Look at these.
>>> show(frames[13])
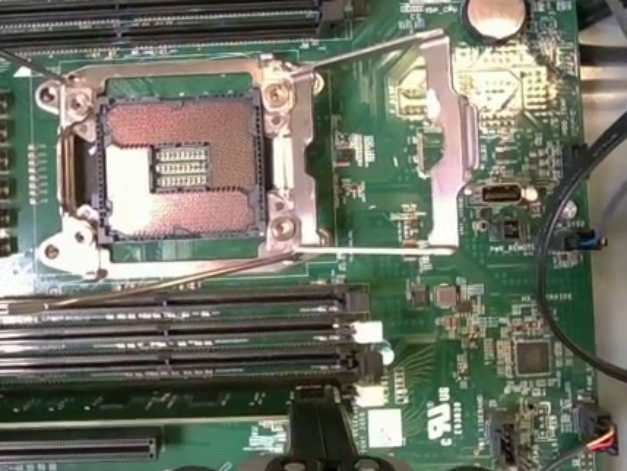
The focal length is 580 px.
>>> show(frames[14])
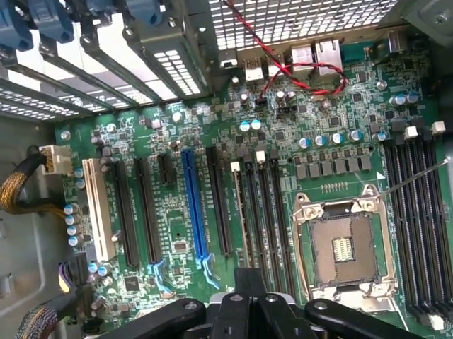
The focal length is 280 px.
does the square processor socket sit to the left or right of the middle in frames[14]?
right
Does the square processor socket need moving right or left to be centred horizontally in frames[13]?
right
